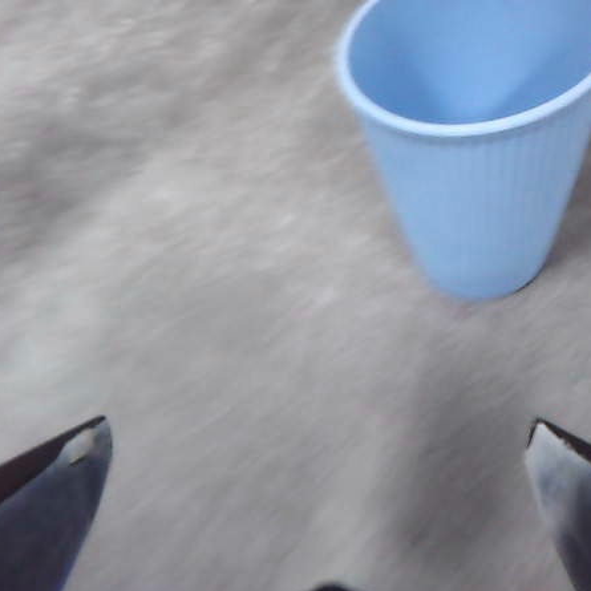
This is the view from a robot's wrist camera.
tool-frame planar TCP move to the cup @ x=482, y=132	4 cm right; 6 cm up
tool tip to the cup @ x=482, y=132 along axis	5 cm
